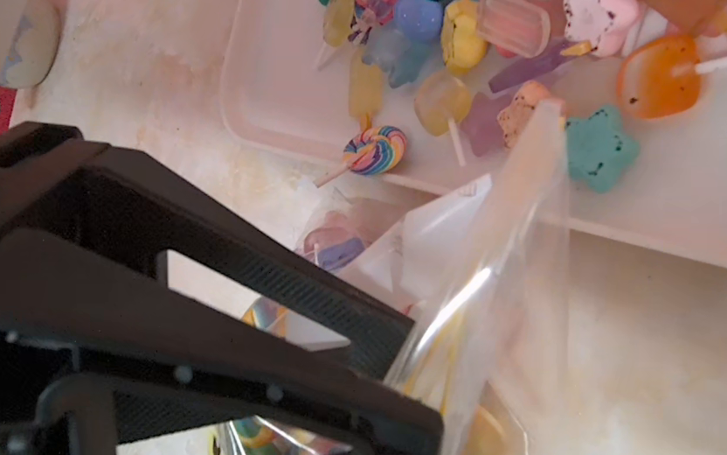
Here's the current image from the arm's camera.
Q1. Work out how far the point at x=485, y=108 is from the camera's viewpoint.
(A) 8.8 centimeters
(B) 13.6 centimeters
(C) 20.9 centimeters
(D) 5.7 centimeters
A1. C

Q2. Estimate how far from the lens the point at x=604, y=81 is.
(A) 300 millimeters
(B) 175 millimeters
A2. B

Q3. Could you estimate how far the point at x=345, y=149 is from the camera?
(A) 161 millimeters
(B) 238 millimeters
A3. B

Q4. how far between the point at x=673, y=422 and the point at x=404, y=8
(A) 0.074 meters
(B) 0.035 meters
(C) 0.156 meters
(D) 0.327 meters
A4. C

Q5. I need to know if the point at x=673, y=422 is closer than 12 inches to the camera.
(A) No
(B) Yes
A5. B

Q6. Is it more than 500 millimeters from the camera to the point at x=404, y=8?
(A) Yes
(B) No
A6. B

